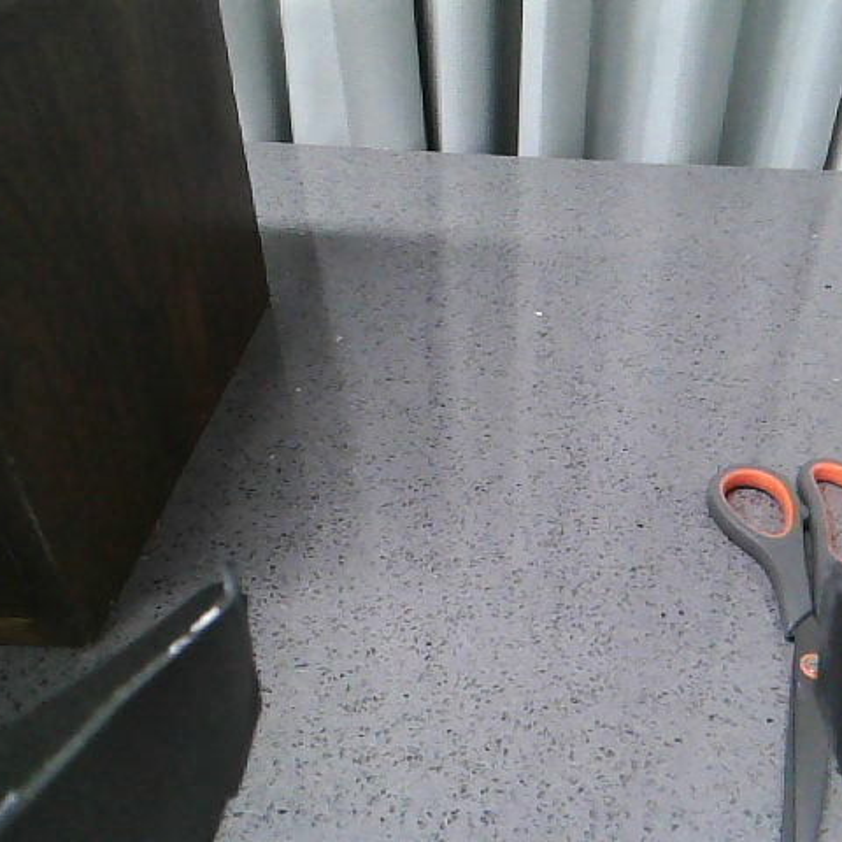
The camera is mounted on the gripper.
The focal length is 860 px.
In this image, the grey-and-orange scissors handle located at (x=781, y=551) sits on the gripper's right.
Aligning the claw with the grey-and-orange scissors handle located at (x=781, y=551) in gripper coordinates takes 0.10 m to the right and 0.11 m down.
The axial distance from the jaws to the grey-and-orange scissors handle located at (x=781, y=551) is 0.21 m.
